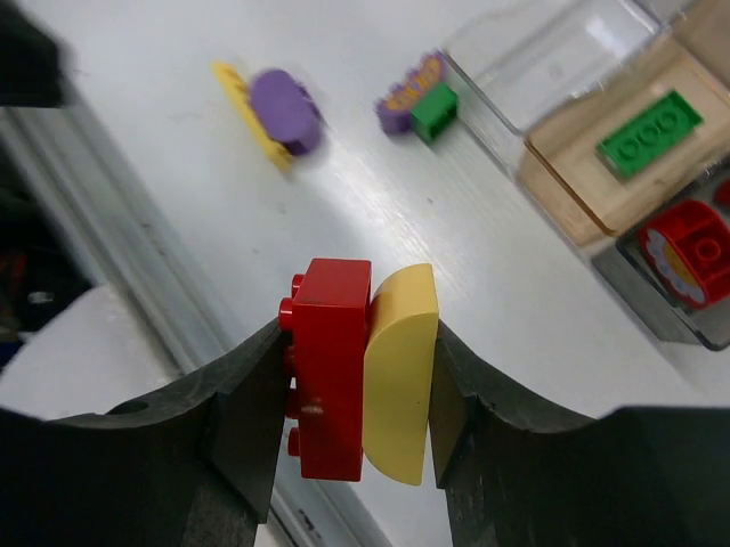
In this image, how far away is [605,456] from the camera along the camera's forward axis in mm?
37

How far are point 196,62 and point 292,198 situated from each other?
6.23 inches

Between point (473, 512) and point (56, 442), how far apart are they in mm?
62

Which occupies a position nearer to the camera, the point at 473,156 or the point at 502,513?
the point at 502,513

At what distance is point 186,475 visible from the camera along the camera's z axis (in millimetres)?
66

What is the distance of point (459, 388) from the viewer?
8.6 cm

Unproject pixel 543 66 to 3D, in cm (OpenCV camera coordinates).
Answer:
(12.8, -15.5, 33.8)

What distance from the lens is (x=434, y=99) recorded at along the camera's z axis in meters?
0.32

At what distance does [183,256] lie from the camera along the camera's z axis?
368 millimetres

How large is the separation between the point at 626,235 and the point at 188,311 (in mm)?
319

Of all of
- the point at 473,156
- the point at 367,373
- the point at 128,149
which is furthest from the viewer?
the point at 128,149

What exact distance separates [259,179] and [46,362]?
23.4 centimetres

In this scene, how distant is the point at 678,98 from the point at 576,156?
2.90 inches

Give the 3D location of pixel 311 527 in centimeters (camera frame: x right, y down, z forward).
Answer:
(-4.7, 19.2, 33.1)

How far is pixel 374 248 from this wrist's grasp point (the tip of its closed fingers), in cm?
19.5

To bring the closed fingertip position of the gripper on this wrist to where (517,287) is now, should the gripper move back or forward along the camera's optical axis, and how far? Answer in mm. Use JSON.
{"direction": "forward", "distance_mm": 171}

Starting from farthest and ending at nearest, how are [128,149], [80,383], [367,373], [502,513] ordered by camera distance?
1. [128,149]
2. [80,383]
3. [367,373]
4. [502,513]

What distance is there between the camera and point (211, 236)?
365mm

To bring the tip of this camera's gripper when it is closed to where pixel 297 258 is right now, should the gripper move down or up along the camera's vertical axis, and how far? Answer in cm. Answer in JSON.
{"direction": "up", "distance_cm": 2.9}

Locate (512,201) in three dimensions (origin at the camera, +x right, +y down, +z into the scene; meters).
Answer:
(0.101, -0.051, 0.329)

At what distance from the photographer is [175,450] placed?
62mm

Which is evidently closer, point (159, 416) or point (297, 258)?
point (159, 416)

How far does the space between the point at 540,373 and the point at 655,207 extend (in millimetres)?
130

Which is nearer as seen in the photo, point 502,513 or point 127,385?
point 502,513

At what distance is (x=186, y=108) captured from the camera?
15.14 inches

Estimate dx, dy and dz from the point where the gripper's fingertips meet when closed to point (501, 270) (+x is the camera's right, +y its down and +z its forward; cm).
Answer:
(9.7, -1.9, 17.4)

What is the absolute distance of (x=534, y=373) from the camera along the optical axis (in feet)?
1.02
